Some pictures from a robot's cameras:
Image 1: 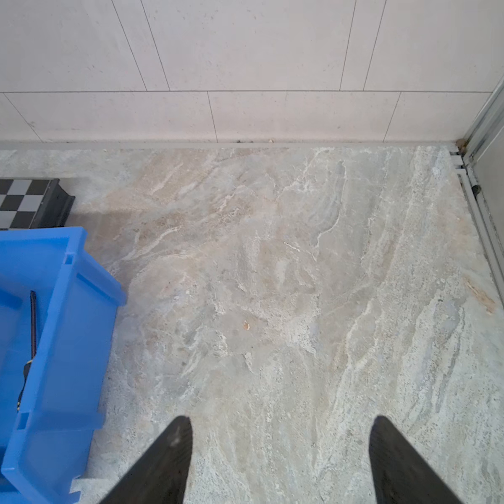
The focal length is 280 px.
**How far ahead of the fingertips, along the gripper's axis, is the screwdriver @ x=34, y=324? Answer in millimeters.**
221

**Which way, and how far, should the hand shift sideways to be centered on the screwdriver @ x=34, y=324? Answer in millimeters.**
315 left

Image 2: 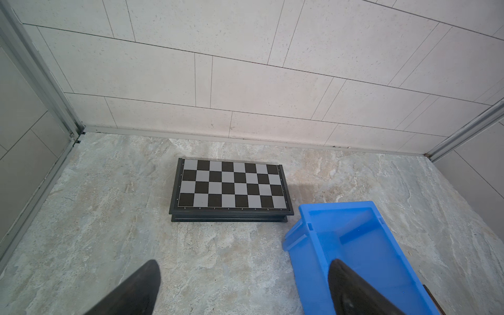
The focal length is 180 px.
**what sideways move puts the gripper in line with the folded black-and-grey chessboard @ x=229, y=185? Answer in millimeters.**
37 left

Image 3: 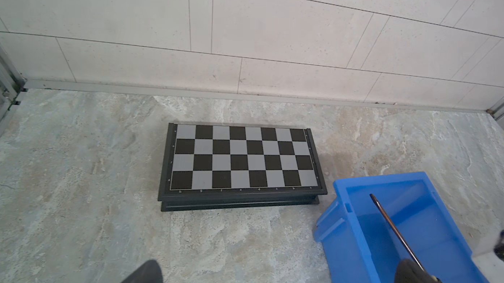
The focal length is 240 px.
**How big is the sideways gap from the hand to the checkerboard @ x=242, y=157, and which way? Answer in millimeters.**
61 left

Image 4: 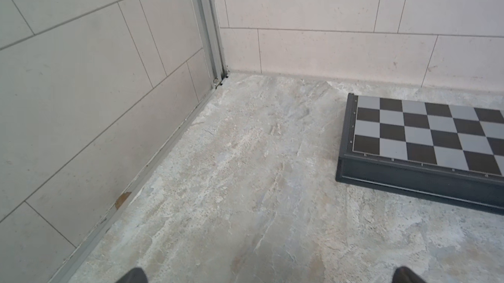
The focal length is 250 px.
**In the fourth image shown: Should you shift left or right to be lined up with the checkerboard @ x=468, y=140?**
right

